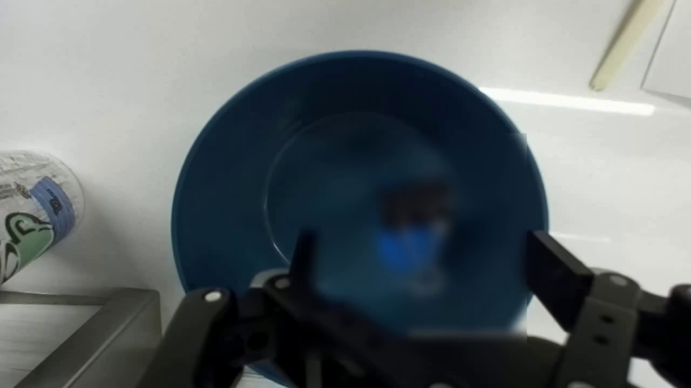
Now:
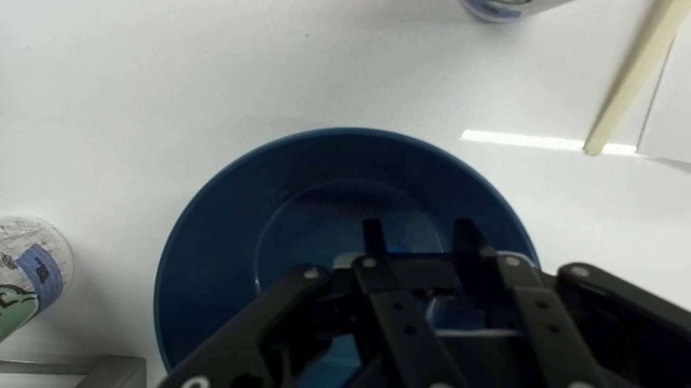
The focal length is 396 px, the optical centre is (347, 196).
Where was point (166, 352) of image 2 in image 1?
[184, 275]
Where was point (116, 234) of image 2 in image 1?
[125, 169]
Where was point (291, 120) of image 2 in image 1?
[298, 53]
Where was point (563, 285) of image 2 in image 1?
on the gripper
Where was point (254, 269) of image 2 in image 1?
[263, 203]
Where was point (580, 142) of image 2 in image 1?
[587, 77]
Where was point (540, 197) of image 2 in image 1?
[544, 133]
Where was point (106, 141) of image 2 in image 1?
[110, 74]
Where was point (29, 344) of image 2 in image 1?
[46, 276]
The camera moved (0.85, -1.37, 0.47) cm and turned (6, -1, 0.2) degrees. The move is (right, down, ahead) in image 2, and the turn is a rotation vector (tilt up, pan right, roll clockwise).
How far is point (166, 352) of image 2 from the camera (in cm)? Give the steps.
Same point in image 1: (184, 275)
Lens distortion: small
Without the rotation = (184, 275) rotated by (-6, 1, -0.2) degrees = (188, 319)
Disparity in y = 319 - 352 = -33 px
Pixels from centre = 319 - 196 = 123 px
Depth = (focal length * move down - pixels from centre * move ahead) / disparity = (396 * (-1.37) - 123 * 0.47) / (-33) = (-542.52 - 57.81) / (-33) = -600.33 / (-33) = 18.2 cm
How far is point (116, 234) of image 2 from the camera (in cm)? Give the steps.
Same point in image 1: (125, 169)
Lens distortion: small
Without the rotation = (125, 169) rotated by (-6, 1, -0.2) degrees = (134, 211)
Disparity in y = 211 - 234 = -23 px
Pixels from centre = 211 - 196 = 15 px
Depth = (focal length * move down - pixels from centre * move ahead) / disparity = (396 * (-1.37) - 15 * 0.47) / (-23) = (-542.52 - 7.05) / (-23) = -549.57 / (-23) = 23.9 cm
